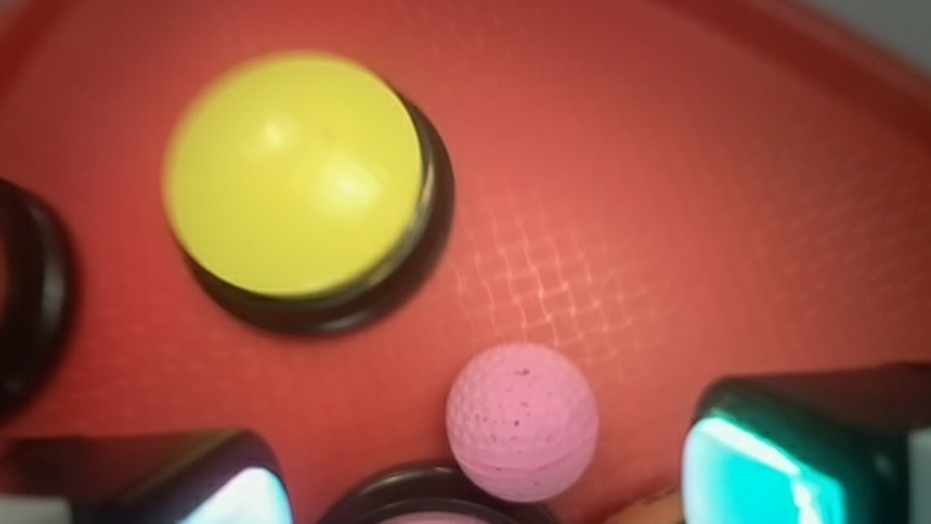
Which is it in the photo: is the red tray located at 710,187 to the left or to the right of the pink ball? Format: JSON
=> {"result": "right"}
Is the pink ball broader than 0.021 meters? Format: JSON
=> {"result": true}
To place the pink ball at the red tray located at 710,187, would a person move it down or up in the picture? Format: JSON
=> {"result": "up"}
